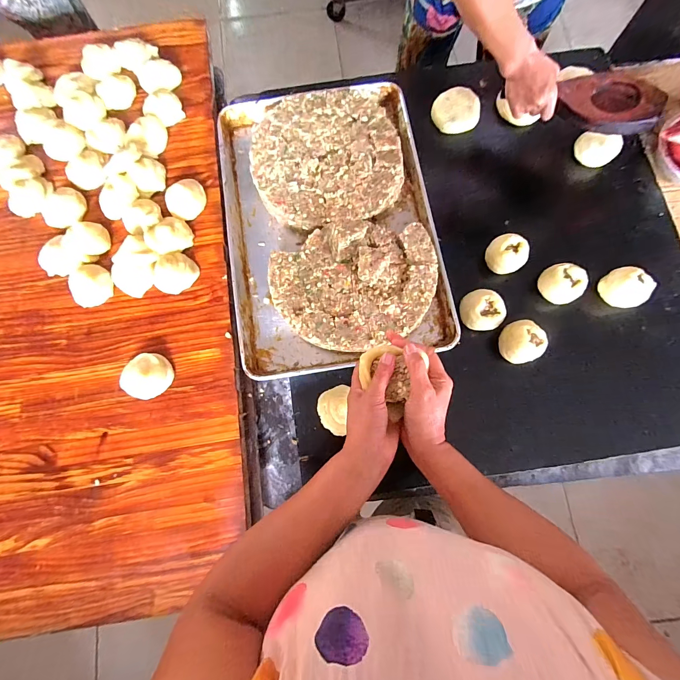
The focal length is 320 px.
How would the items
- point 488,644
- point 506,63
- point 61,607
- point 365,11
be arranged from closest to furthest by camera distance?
point 488,644, point 61,607, point 506,63, point 365,11

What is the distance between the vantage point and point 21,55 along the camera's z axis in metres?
0.73

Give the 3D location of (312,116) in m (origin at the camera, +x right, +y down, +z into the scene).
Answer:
(-0.057, -0.467, 0.670)

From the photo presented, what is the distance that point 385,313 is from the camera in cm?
58.7

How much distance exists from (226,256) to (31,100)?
0.59 metres

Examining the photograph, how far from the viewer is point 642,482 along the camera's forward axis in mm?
1263

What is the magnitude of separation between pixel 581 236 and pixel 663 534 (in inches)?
51.08

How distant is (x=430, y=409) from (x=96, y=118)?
2.945 ft

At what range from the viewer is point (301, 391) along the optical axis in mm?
617

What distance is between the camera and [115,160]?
647 millimetres

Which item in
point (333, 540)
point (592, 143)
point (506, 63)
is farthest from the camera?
point (592, 143)

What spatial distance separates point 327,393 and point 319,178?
42.5 cm

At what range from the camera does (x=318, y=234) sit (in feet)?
2.04

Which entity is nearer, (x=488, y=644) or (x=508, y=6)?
(x=488, y=644)

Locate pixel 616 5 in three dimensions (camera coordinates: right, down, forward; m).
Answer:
(1.268, -1.536, 1.471)

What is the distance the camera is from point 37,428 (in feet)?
1.93

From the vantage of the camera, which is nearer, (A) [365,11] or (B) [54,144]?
(B) [54,144]

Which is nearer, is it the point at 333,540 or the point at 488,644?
the point at 488,644

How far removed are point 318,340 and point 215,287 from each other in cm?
23.2

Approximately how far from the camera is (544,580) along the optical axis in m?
0.25

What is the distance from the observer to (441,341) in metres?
0.63

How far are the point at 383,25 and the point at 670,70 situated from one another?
1.51 meters

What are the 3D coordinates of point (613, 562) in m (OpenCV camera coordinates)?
(1.038, 0.844, 1.216)
